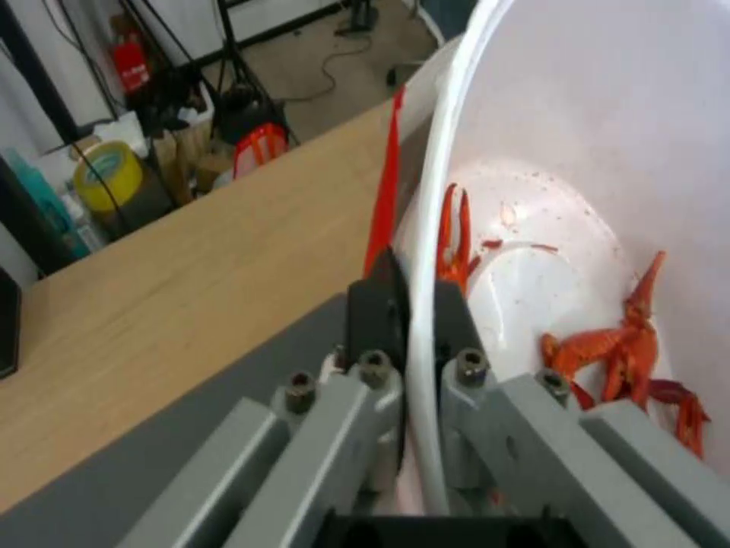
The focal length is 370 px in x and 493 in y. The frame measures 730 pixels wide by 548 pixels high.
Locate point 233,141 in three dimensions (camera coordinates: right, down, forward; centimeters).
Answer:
(-64.7, -49.0, 180.2)

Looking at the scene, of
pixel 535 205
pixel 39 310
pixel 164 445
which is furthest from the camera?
pixel 39 310

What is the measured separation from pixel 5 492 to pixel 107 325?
0.163m

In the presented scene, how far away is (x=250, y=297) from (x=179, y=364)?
0.343 feet

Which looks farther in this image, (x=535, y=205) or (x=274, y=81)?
(x=274, y=81)

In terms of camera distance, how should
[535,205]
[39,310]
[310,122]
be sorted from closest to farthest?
[535,205] < [39,310] < [310,122]

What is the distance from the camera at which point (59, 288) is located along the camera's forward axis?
52.8 cm

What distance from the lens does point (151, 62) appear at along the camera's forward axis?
2.101 metres

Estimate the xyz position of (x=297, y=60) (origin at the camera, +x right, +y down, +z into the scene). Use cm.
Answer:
(-46.1, -110.1, 251.6)

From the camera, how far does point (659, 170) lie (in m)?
0.200

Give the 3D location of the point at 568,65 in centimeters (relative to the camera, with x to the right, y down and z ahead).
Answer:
(10.2, -7.9, 18.3)

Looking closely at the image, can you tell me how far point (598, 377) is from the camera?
7.64 inches

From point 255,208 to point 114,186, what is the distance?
401 mm

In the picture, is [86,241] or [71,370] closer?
[71,370]

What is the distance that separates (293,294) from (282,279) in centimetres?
2.7

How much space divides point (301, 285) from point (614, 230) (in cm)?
36.6

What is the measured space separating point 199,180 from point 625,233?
1739 millimetres

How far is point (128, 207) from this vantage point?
2.568 feet

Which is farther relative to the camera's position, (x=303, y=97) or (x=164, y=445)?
(x=303, y=97)

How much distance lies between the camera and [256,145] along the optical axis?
1539 millimetres

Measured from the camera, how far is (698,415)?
192 mm

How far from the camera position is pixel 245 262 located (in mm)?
528

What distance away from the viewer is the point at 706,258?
194 millimetres
